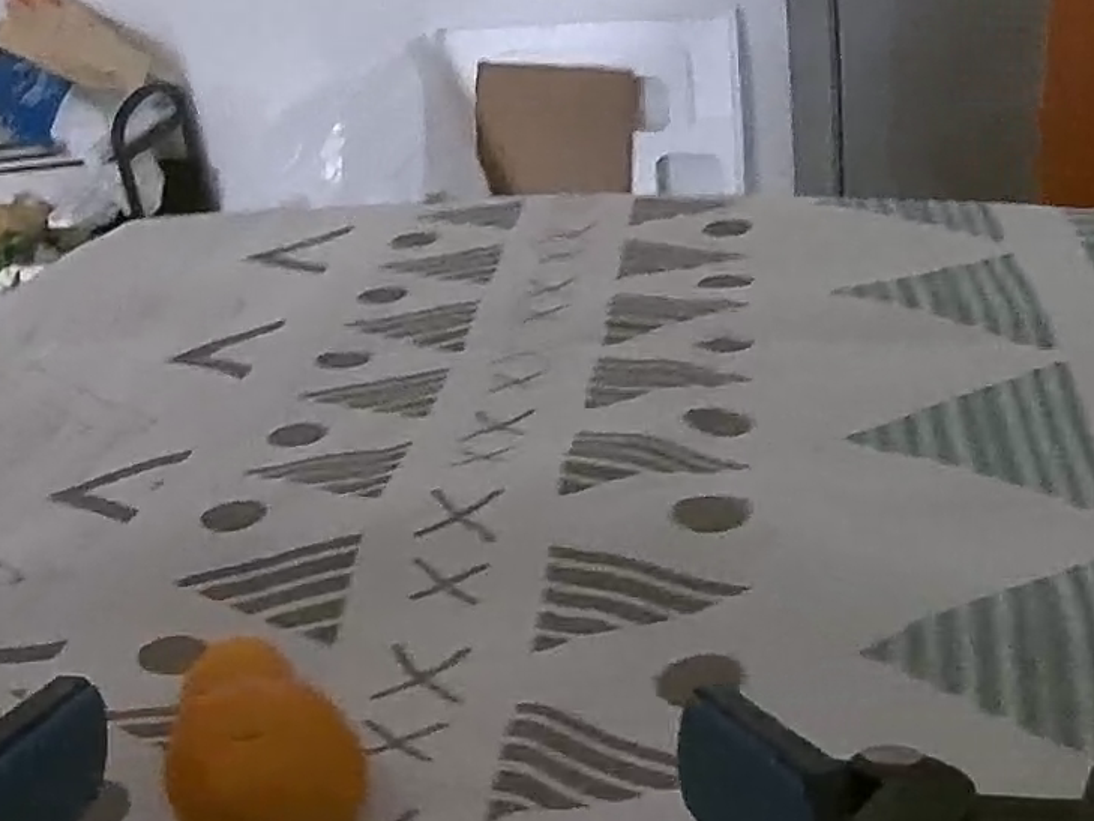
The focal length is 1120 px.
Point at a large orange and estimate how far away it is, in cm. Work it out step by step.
Pixel: (260, 760)
Edges: (165, 766), (365, 785)
Size in the image = √((365 − 165)² + (785 − 766)²) = 201 px
Physical size ≈ 3.9 cm
Depth = focal length × physical size ÷ size in the image = 1120 × 3.9 ÷ 201 = 21.7 cm
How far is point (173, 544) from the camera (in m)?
0.300
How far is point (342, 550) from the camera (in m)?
0.283
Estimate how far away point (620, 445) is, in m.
0.296
